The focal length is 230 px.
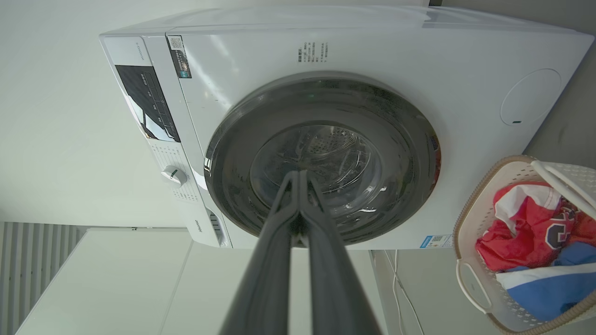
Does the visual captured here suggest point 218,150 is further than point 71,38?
No

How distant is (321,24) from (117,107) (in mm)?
1166

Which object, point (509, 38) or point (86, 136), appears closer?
point (509, 38)

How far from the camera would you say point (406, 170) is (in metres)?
0.452

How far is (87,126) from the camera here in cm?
116.7

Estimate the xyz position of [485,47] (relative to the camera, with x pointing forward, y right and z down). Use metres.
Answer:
(0.352, 0.302, -0.186)

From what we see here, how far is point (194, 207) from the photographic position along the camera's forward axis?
1.985ft

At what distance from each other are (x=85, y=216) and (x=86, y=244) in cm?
20.7

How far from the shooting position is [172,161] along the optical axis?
513 mm

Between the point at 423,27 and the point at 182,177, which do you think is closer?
the point at 423,27

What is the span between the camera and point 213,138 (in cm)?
41.0

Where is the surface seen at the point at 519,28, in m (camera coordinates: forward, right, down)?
(0.342, 0.353, -0.216)

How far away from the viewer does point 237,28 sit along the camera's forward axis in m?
0.342

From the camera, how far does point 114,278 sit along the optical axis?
1.381 m

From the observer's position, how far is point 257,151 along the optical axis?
45.5cm

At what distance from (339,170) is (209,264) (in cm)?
124.0

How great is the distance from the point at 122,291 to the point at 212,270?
527 millimetres
